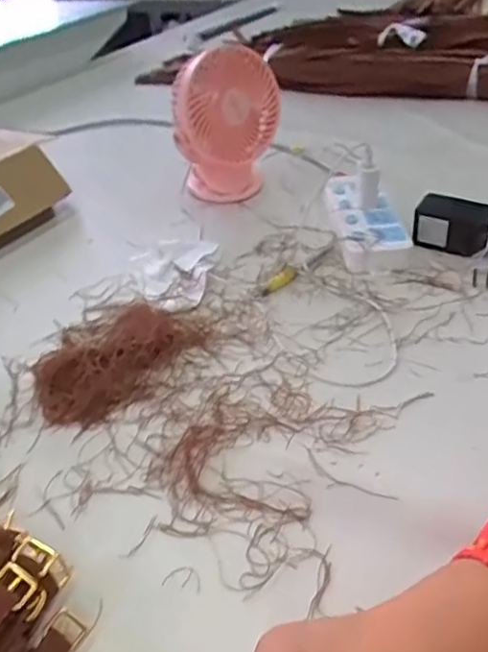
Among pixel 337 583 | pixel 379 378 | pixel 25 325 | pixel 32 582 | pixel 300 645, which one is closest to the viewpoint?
pixel 300 645

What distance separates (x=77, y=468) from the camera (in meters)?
0.448

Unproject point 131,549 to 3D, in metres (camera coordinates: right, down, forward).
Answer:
(-0.075, 0.149, 0.394)

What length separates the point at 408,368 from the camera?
51.8 cm

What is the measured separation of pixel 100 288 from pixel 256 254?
178 mm

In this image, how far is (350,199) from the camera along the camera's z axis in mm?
714

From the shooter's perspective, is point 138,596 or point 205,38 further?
point 205,38

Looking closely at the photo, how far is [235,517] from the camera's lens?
1.344 feet

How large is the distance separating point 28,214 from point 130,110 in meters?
0.846

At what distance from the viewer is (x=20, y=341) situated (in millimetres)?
570

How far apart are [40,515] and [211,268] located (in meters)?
0.315

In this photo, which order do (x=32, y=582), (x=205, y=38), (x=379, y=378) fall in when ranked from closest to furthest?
1. (x=32, y=582)
2. (x=379, y=378)
3. (x=205, y=38)

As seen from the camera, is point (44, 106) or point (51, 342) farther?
point (44, 106)

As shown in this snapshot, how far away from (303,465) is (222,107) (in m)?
0.465

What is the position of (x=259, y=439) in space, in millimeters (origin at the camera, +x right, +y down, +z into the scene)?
(12, 86, 451)

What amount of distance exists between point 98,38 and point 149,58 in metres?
0.121

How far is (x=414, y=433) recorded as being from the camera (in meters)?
0.456

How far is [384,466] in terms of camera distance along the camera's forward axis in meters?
0.424

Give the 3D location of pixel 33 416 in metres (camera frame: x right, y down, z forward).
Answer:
(-0.174, 0.074, 0.488)

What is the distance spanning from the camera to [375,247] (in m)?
0.627

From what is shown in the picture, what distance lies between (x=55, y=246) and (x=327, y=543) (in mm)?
481

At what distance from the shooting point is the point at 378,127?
1.011 metres

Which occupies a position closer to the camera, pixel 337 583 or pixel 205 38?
pixel 337 583
